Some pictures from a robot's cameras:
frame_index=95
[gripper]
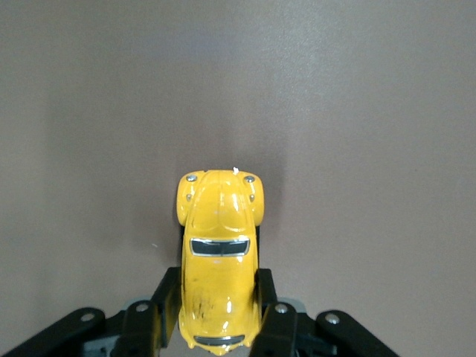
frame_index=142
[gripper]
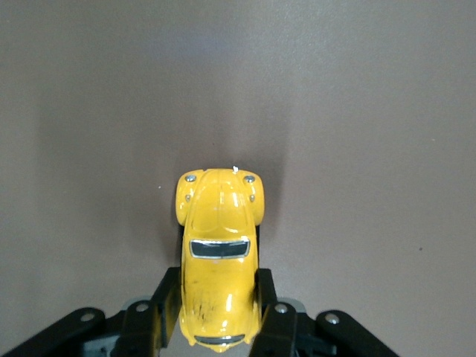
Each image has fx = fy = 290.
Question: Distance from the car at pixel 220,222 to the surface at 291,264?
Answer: Approximately 0.064 metres.

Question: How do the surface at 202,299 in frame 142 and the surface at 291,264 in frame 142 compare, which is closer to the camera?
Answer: The surface at 202,299 in frame 142.

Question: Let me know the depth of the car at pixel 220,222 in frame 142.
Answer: Approximately 0.140 metres.

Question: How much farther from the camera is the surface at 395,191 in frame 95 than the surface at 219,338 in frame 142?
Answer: 0.043 metres.

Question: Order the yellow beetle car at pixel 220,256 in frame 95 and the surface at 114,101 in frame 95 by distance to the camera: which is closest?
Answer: The yellow beetle car at pixel 220,256 in frame 95.

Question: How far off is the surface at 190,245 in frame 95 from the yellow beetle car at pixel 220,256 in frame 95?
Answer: Approximately 0.015 metres.

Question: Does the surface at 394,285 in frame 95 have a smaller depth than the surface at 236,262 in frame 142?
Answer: No.

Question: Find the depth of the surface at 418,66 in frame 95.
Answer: Approximately 0.177 metres.

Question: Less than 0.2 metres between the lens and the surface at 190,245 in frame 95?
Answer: Yes.

